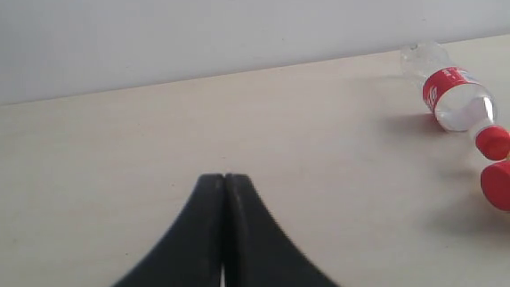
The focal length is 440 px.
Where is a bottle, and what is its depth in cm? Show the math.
Position in the image: (461, 104)
Edges: (437, 120), (477, 80)
Span in the image = sqrt((477 - 437)^2 + (120 - 80)^2) = 57 px
Real span: about 6.0 cm
Distance from the camera = focal length * real span / span in the image = 440 * 6.0 / 57 = 46.3 cm
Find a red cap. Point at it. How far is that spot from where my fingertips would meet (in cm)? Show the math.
Where the fingertips would meet: pixel (229, 206), depth: about 12.0 cm
Red cap: pixel (493, 140), depth: about 40.0 cm
Forward = object depth - fingertip depth = 40.0 - 12.0 = 28.0 cm
Right of the fingertips: about 24.2 cm
Down from the fingertips: about 1.4 cm
Total distance = sqrt(forward^2 + right^2 + down^2) = sqrt(28.0^2 + 24.2^2 + 1.4^2) = 37.0 cm
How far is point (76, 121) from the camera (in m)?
0.60
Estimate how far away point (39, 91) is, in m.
0.68
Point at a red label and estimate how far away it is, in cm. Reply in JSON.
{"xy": [451, 77], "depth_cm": 50.1}
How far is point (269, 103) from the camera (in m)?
0.61
